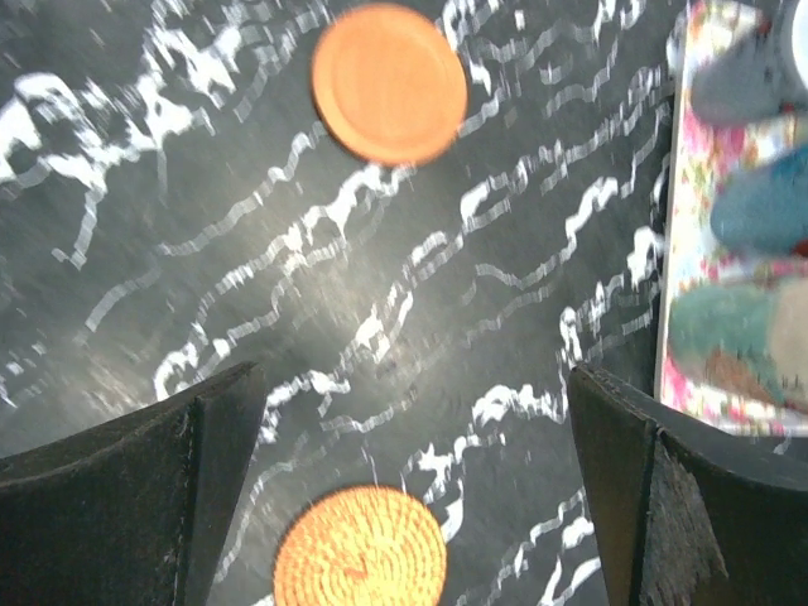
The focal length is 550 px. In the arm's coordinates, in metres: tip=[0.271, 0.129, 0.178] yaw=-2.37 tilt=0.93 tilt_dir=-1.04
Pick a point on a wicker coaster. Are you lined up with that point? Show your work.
Wicker coaster: pixel (364, 549)
Where the gripper would land if lowered straight down: (332, 345)
Error right in the picture ≈ 0.017 m
Error up in the picture ≈ -0.117 m
Picture right, in the arm's axes = (cos(yaw), sin(yaw)) = (cos(-2.37), sin(-2.37)) = (-0.717, -0.697)
Picture up, in the arm's axes = (-sin(yaw), cos(yaw)) = (0.697, -0.717)
Move = error right × picture right + error up × picture up = 0.017 × (-0.717, -0.697) + (-0.117) × (0.697, -0.717) = (-0.094, 0.072) m
New position = tip + move = (0.271, 0.129) + (-0.094, 0.072) = (0.177, 0.201) m
Length of the move = √((-0.094)² + 0.072²) = 0.118 m
Lined up (within 0.02 m)? 0.118 ≥ 0.02, so no
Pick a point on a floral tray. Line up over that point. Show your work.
Floral tray: pixel (713, 150)
Where the gripper would land if lowered straight down: (332, 345)
Error right in the picture ≈ 0.270 m
Error up in the picture ≈ 0.133 m
Picture right, in the arm's axes = (cos(yaw), sin(yaw)) = (cos(-2.37), sin(-2.37)) = (-0.717, -0.697)
Picture up, in the arm's axes = (-sin(yaw), cos(yaw)) = (0.697, -0.717)
Move = error right × picture right + error up × picture up = 0.270 × (-0.717, -0.697) + 0.133 × (0.697, -0.717) = (-0.101, -0.284) m
New position = tip + move = (0.271, 0.129) + (-0.101, -0.284) = (0.170, -0.155) m
Length of the move = √((-0.101)² + (-0.284)²) = 0.301 m
Already lined up (within 0.02 m)? 0.301 ≥ 0.02, so no
